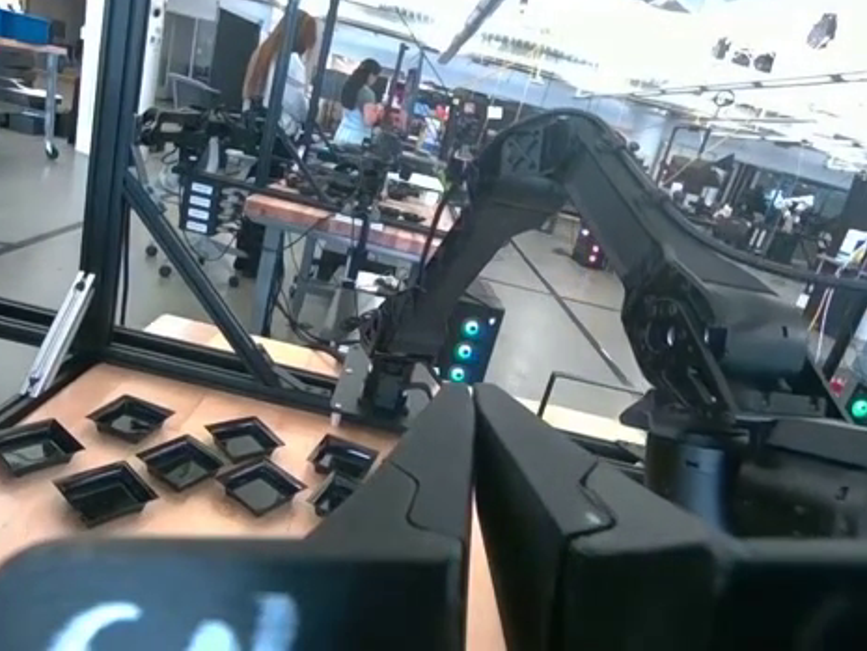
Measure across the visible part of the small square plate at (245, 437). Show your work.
Actual span ≈ 6.0 cm
Edge pixels: (217, 445), (275, 433)
Span in pixels = √((275 - 217)² + (445 - 433)²) = 59 px
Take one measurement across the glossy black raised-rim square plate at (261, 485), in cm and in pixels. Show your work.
Actual span ≈ 5.4 cm
Edge pixels: (234, 498), (286, 472)
Span in pixels = √((286 - 234)² + (498 - 472)²) = 58 px
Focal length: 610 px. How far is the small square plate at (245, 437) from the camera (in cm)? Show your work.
Distance = focal length · actual span / span in pixels = 610 · 6.0 / 59 = 62.0 cm
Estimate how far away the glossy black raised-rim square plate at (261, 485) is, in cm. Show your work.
Distance = focal length · actual span / span in pixels = 610 · 5.4 / 58 = 56.8 cm
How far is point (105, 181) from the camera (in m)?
0.648
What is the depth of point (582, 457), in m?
0.075
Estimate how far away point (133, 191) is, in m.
0.650
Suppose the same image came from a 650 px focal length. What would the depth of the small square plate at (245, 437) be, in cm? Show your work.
Distance = focal length · actual span / span in pixels = 650 · 6.0 / 59 = 66.1 cm
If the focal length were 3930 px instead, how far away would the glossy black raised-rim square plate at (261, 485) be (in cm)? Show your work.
Distance = focal length · actual span / span in pixels = 3930 · 5.4 / 58 = 365.9 cm
